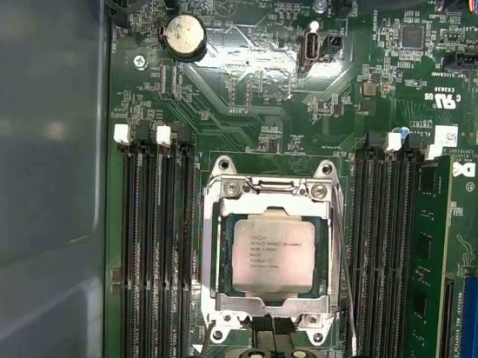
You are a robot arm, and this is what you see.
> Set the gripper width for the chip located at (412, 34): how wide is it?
Best guess: 1.2 centimetres.
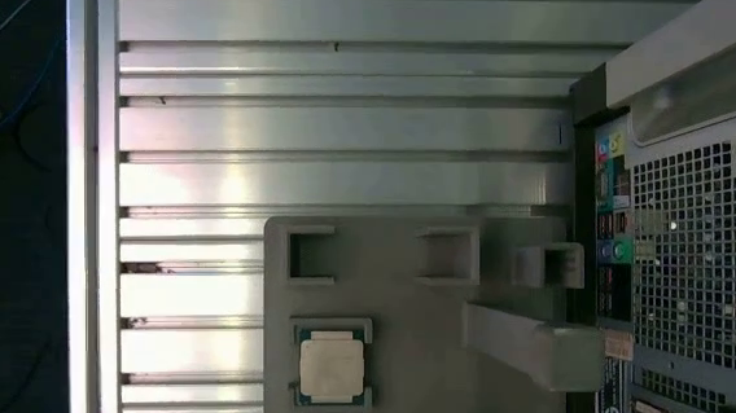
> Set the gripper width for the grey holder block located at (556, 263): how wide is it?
Best guess: 4.5 centimetres.
